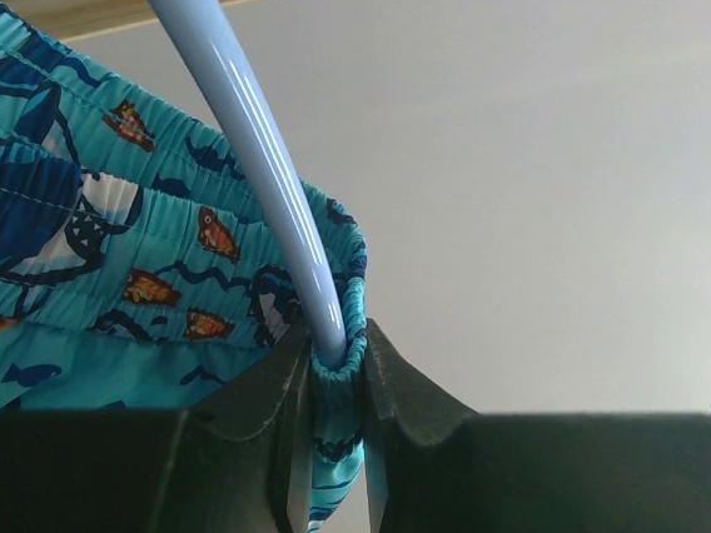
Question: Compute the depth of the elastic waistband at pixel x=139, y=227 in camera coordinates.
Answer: 0.142 metres

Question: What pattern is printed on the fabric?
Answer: Sea creatures, including small orange fish, on teal

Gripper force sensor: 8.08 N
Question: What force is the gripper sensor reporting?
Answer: The gripper force sensor reads 8.08 N.

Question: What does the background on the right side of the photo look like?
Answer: It is a plain, pale grey surface with nothing on it.

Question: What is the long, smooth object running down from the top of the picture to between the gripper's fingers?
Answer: It is a glossy light blue rod or tube.

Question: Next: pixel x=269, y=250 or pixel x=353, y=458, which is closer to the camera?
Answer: pixel x=353, y=458

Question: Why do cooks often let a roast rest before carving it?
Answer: Resting helps the meat hold on to its juices when it is cut.

